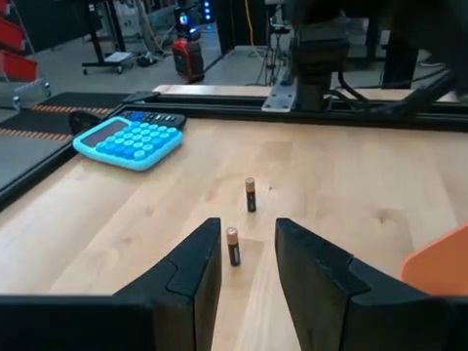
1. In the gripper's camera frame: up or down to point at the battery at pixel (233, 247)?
Down.
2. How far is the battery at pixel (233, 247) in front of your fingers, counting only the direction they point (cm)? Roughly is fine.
Approximately 16 centimetres.
